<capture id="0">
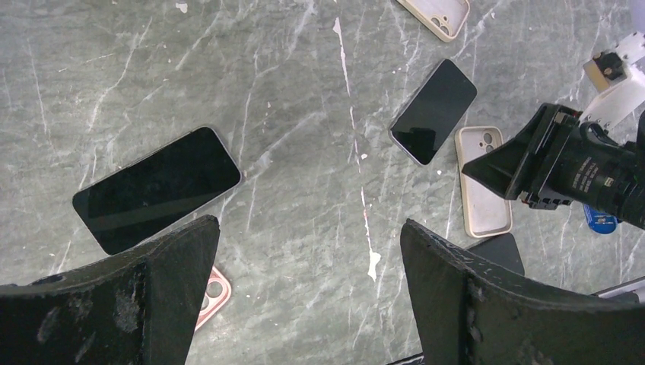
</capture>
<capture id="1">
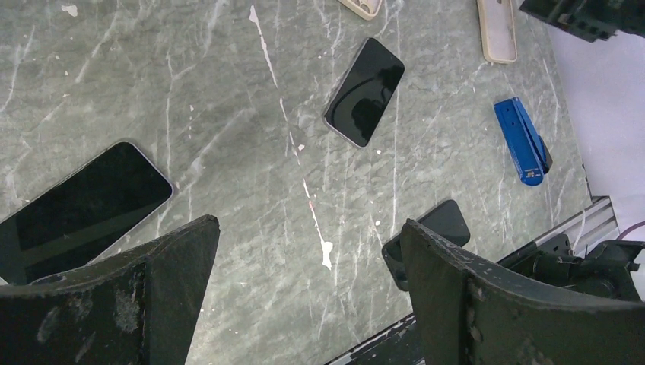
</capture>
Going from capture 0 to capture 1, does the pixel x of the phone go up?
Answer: yes
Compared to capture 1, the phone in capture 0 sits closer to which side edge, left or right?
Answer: left
